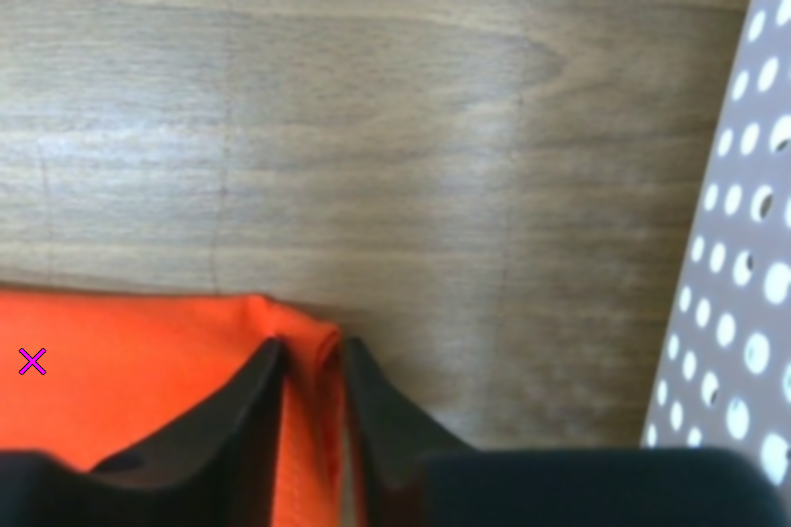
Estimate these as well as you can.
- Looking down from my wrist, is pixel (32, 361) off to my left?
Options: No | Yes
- Yes
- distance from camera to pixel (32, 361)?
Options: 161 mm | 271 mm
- 161 mm
